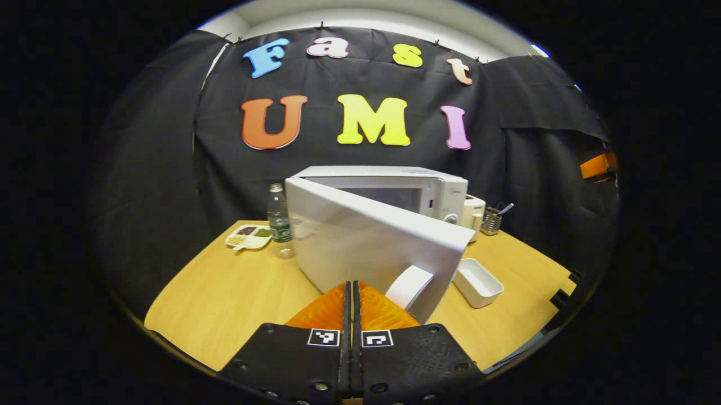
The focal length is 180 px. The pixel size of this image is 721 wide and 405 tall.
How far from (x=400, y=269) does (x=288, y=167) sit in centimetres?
68.9

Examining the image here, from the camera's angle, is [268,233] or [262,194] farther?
[262,194]

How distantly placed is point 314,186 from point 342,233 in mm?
101

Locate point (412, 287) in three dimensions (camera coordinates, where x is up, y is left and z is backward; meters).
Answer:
(-0.069, -0.039, -0.116)

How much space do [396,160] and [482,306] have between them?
736mm

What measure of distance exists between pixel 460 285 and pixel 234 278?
51.4cm

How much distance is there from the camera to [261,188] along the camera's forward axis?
0.680 metres

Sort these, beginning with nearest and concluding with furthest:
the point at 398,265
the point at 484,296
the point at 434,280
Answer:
1. the point at 434,280
2. the point at 398,265
3. the point at 484,296

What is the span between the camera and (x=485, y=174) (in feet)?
2.788

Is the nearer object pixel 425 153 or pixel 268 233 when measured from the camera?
pixel 268 233

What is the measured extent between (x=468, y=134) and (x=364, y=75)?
657 millimetres

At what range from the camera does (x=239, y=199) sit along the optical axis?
2.170ft

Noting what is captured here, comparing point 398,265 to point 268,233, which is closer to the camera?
point 398,265

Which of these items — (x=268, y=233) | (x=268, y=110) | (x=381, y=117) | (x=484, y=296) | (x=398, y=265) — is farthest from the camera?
(x=381, y=117)

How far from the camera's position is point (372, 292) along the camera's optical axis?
0.397 ft

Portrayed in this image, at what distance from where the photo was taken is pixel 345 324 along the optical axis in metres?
0.078

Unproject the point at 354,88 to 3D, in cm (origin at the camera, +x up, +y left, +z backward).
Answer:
(62.9, 2.4, -68.1)

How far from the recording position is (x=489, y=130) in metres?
0.782

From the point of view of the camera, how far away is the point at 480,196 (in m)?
0.878

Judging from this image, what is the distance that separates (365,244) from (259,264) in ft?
1.194

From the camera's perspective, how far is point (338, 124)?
0.717 metres

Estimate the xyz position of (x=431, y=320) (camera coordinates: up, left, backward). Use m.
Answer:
(-0.234, -0.128, -0.238)

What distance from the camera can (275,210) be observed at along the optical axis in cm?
40.4
